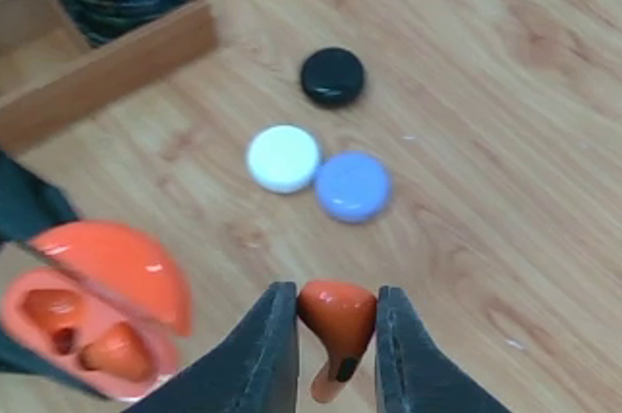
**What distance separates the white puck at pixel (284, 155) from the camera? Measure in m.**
0.506 metres.

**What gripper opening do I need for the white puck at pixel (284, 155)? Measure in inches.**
1.9 inches.

